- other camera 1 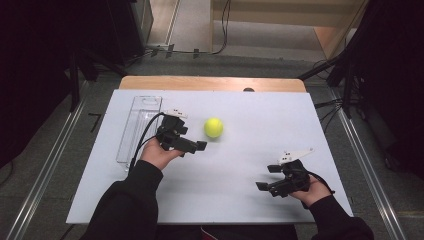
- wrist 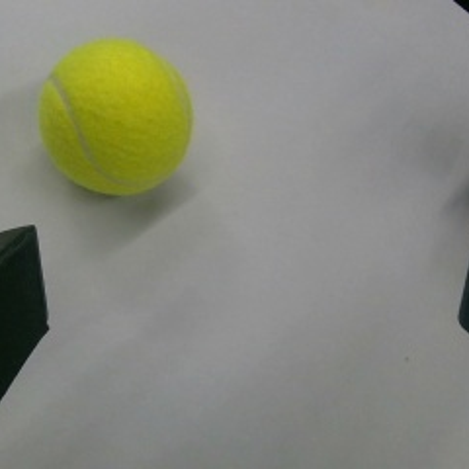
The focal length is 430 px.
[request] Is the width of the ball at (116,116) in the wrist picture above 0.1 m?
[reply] No.
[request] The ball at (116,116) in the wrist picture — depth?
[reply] Somewhere near 0.161 m.
